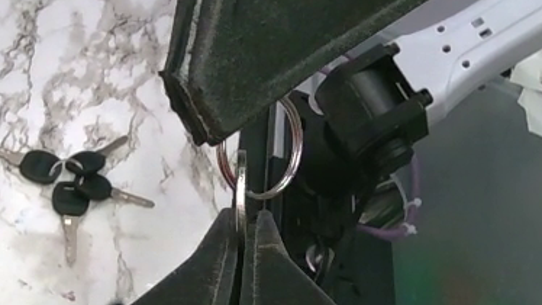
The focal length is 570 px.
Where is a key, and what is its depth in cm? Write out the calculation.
Pixel: (68, 204)
Edges: (71, 182), (71, 265)
Apparent size = 265 - 182 = 83 px
Real size ~ 6.2 cm
Distance = focal length * real size / apparent size = 570 * 6.2 / 83 = 42.6 cm
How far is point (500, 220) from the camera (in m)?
0.641
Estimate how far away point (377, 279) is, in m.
0.510
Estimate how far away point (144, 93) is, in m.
0.509
